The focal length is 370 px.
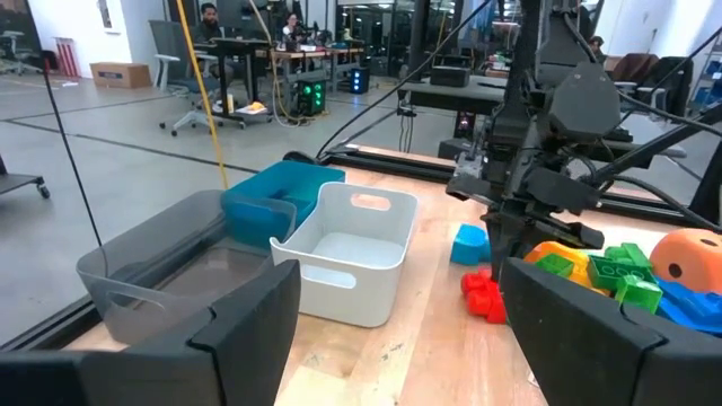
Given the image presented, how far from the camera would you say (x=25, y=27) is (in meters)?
4.330

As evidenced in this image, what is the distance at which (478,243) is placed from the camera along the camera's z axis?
19.58 inches

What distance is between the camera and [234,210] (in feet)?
1.599

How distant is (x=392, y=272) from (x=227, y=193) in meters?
0.269

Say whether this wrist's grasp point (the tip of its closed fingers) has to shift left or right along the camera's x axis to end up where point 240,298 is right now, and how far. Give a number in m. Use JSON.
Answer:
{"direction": "left", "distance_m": 0.037}

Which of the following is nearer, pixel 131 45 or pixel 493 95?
pixel 493 95

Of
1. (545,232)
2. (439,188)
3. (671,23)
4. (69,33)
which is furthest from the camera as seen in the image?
(69,33)

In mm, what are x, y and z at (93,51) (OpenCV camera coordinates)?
(-3851, -2209, 5134)

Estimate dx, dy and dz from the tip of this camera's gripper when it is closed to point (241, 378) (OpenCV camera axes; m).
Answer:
(-0.033, 0.013, -0.041)

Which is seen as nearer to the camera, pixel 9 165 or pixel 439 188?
pixel 439 188

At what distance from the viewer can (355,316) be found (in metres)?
0.376

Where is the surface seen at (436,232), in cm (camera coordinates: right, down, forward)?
(11.5, 4.2, 58.4)

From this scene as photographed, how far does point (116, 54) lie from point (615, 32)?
21.004 feet

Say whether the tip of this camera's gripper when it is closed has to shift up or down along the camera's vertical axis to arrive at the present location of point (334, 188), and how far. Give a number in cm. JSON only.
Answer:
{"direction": "up", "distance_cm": 4.4}

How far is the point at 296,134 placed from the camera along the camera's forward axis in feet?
13.663

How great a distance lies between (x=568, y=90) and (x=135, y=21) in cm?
618.8

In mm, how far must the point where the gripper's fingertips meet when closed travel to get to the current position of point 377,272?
239

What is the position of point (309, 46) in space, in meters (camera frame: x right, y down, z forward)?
(-0.654, -1.925, 4.382)

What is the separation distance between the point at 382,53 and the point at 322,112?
117.2 centimetres

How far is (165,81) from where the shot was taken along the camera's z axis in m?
3.697

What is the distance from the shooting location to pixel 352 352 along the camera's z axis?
1.164 feet

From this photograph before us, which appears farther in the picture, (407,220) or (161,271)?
(407,220)

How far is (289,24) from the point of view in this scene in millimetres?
4080

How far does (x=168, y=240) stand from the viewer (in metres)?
0.434

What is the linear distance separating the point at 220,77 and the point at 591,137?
412.7cm

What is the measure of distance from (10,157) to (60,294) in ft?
7.596

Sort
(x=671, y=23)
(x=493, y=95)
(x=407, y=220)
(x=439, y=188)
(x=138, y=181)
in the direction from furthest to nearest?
(x=671, y=23) → (x=138, y=181) → (x=493, y=95) → (x=439, y=188) → (x=407, y=220)
